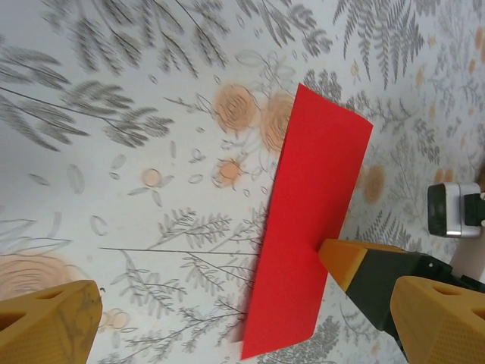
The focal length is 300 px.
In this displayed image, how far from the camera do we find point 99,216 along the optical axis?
0.463 ft

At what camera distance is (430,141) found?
369mm

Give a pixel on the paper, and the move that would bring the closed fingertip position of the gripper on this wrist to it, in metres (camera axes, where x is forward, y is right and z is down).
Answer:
[307,228], offset (0.146, 0.053, 0.002)

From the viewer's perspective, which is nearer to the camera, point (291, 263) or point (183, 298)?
point (183, 298)

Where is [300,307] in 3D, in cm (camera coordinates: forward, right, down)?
(25.3, 5.2, 10.7)

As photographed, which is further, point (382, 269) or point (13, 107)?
point (382, 269)

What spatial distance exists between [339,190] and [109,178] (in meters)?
0.189

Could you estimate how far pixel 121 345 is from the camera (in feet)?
0.525

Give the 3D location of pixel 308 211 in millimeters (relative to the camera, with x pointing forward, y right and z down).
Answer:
(237, 55, 24)

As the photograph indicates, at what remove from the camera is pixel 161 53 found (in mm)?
146

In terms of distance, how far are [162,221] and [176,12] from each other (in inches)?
4.20

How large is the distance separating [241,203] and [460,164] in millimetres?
435

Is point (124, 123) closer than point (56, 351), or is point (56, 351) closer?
point (56, 351)

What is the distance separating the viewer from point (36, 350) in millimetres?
67

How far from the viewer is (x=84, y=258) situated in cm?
14.0

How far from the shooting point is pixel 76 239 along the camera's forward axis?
5.38 inches

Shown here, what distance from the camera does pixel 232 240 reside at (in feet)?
0.642

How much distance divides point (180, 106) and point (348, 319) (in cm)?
28.8
